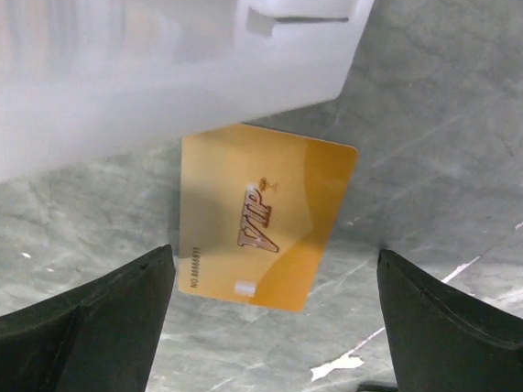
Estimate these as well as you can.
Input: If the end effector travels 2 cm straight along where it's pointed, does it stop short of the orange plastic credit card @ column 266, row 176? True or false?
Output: False
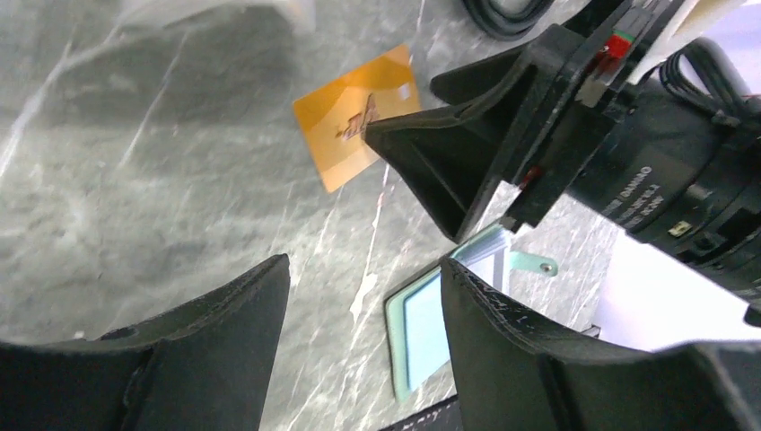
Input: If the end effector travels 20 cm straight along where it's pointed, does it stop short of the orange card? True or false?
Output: False
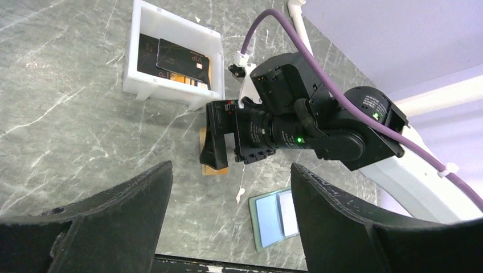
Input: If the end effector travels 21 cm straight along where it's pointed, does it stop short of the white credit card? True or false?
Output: False
